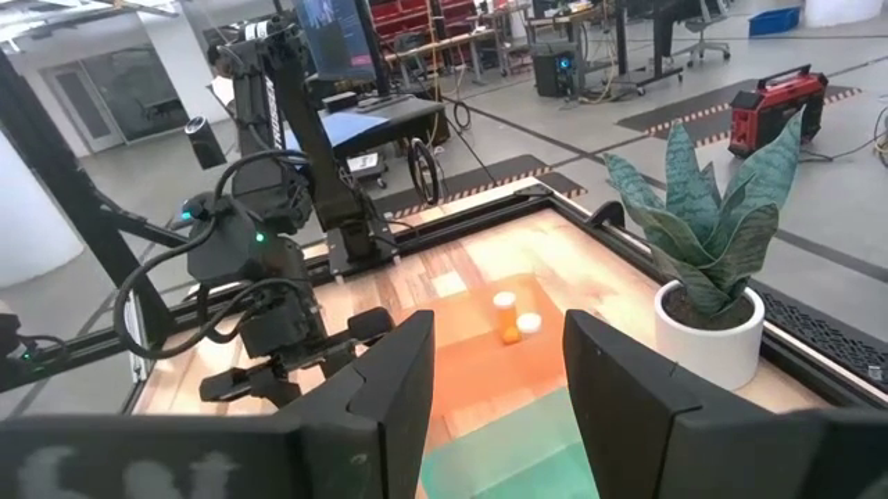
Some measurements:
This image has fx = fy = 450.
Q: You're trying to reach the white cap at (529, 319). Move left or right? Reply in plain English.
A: For the white cap at (529, 319), it's right.
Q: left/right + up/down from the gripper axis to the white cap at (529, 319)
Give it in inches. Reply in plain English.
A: The gripper should go 3.1 inches to the right and 7.3 inches down.
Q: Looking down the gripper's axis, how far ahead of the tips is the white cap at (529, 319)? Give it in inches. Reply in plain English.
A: About 13.4 inches.
